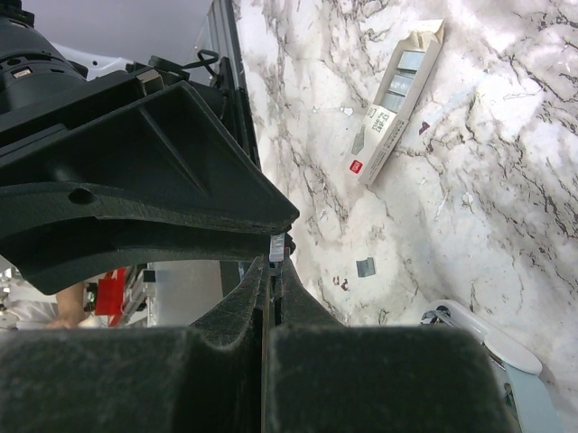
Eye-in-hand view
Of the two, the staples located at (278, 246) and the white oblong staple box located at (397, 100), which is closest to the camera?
The staples

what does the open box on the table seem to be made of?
thin cardboard

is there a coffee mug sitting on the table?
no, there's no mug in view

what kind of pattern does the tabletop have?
it's whitish with dark, marble-like veins running all over it.

